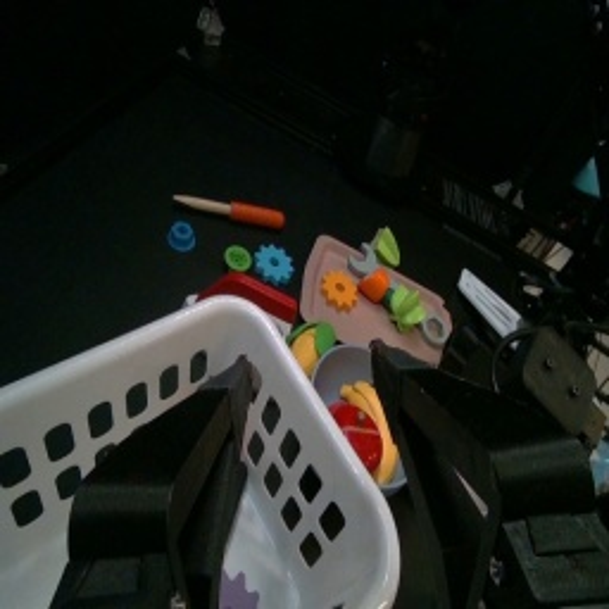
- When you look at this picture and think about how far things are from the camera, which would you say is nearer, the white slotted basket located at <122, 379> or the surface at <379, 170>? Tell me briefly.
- The white slotted basket located at <122, 379>, it seems.
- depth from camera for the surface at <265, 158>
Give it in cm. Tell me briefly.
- Estimated at 61.3 cm.
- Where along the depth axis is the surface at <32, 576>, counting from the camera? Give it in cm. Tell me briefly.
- Maybe 25.1 cm.
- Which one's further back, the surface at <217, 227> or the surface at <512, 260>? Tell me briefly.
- My answer is the surface at <512, 260>.
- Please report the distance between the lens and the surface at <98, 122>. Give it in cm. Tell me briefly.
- 52.3 cm.
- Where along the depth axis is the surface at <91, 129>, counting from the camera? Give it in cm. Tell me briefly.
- It's 51.4 cm away.
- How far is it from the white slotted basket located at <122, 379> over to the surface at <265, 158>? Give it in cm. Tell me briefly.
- approx 43.6 cm
